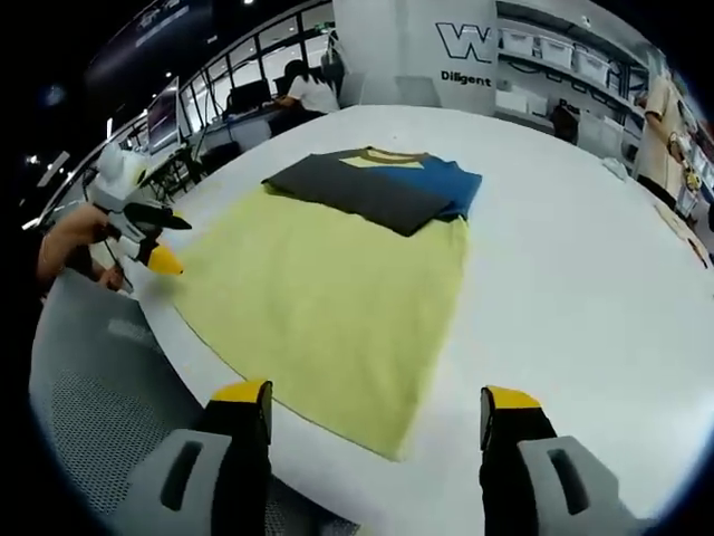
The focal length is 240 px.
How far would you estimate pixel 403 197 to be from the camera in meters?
0.290

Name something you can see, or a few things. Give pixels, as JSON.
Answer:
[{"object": "grey perforated seat", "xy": [100, 391]}]

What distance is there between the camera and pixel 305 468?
114 mm

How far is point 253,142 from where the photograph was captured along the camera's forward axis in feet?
5.856

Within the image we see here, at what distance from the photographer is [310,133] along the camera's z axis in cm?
61.9

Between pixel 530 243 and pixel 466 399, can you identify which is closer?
pixel 466 399

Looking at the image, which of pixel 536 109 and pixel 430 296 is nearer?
pixel 430 296

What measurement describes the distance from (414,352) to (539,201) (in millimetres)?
314

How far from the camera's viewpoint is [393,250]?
232 mm

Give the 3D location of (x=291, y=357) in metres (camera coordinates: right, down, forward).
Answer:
(-0.061, 0.061, 0.169)

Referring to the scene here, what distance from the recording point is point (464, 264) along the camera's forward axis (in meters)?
0.213

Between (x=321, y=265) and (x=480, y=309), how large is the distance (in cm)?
15.3

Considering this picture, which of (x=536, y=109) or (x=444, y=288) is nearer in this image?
(x=444, y=288)

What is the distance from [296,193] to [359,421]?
312mm

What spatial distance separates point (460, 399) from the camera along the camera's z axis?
13.7 centimetres

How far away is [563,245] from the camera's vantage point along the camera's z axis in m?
0.219

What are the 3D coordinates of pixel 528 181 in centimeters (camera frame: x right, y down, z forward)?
(28.6, -17.6, 32.6)

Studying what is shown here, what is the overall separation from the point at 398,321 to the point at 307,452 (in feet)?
0.397
